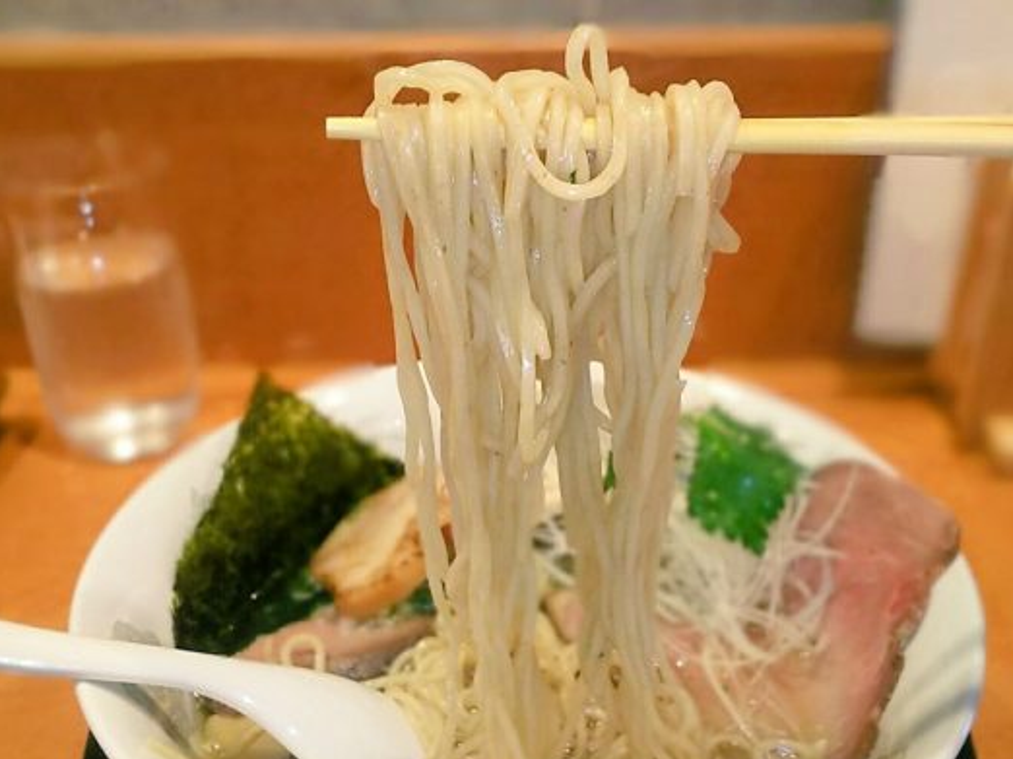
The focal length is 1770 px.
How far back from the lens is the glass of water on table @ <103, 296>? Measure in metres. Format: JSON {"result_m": 0.535}
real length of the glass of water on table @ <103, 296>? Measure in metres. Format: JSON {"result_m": 0.098}
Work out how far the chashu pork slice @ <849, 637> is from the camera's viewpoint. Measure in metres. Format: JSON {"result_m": 0.449}
